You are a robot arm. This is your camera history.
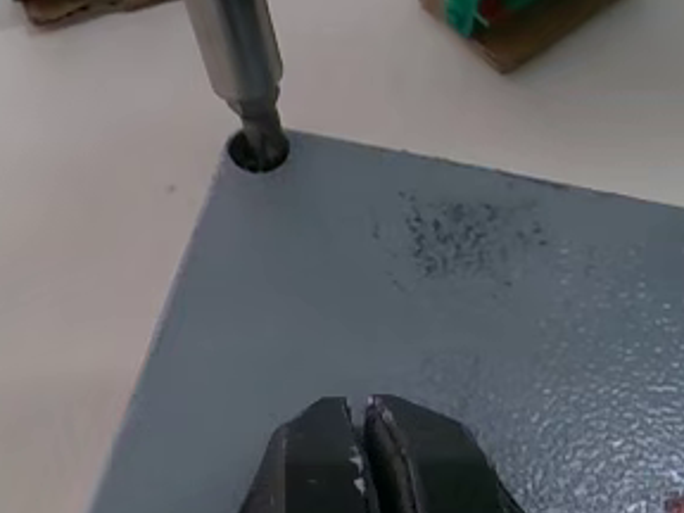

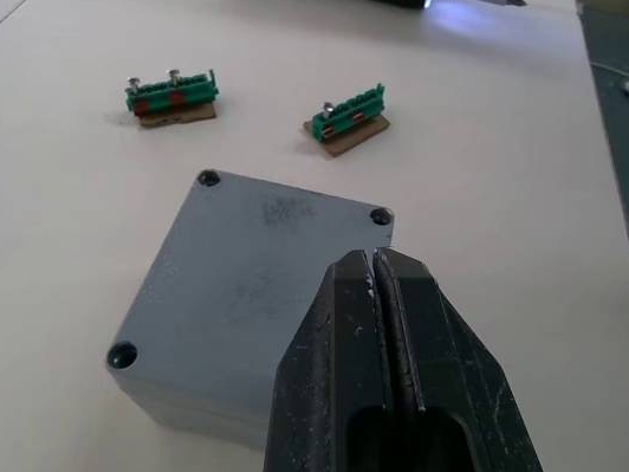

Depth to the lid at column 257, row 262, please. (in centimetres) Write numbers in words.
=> Fifteen centimetres.
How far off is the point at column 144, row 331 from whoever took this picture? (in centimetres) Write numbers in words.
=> Thirteen centimetres.
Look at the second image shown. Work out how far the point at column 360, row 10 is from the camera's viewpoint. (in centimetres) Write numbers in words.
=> Thirty-six centimetres.
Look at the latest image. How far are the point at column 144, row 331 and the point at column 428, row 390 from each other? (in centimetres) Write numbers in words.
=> Ten centimetres.
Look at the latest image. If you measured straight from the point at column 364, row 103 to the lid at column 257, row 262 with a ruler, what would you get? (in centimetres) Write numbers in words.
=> Fifteen centimetres.
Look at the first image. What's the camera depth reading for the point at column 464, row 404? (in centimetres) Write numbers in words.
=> Ten centimetres.
